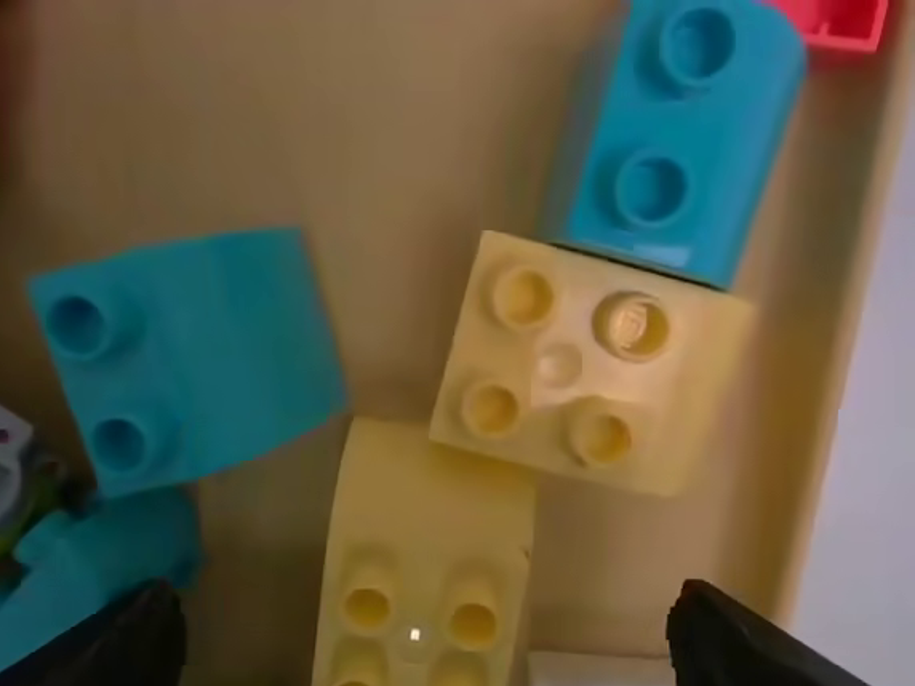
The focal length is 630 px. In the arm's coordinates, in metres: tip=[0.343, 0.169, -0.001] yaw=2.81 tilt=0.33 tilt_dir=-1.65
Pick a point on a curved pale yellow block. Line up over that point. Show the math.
Curved pale yellow block: at (427, 578)
Spot straight below the gripper: (422, 598)
Gap right in the picture ≈ 0.001 m
Gap up in the picture ≈ 0.003 m
Picture right, in the arm's axes = (cos(yaw), sin(yaw)) = (cos(2.81), sin(2.81)) = (-0.946, 0.326)
Picture up, in the arm's axes = (-sin(yaw), cos(yaw)) = (-0.326, -0.946)
Move = gap right * picture right + gap up * picture up = 0.001 * (-0.946, 0.326) + 0.003 * (-0.326, -0.946) = (-0.002, -0.003) m
New position = tip + move = (0.343, 0.169) + (-0.002, -0.003) = (0.341, 0.166) m
Length of the move = sqrt((-0.002)^2 + (-0.003)^2) = 0.004 m
Lined up before moving (within 0.02 m)? 0.004 < 0.02, so yes
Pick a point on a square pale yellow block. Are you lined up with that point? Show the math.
Square pale yellow block: at (571, 360)
Spot straight below the gripper: (422, 598)
Gap right in the picture ≈ 0.022 m
Gap up in the picture ≈ 0.039 m
Picture right, in the arm's axes = (cos(yaw), sin(yaw)) = (cos(2.81), sin(2.81)) = (-0.946, 0.326)
Picture up, in the arm's axes = (-sin(yaw), cos(yaw)) = (-0.326, -0.946)
Move = gap right * picture right + gap up * picture up = 0.022 * (-0.946, 0.326) + 0.039 * (-0.326, -0.946) = (-0.034, -0.030) m
New position = tip + move = (0.343, 0.169) + (-0.034, -0.030) = (0.309, 0.139) m
Length of the move = sqrt((-0.034)^2 + (-0.030)^2) = 0.045 m
Lined up (within 0.02 m)? 0.045 >= 0.02, so no
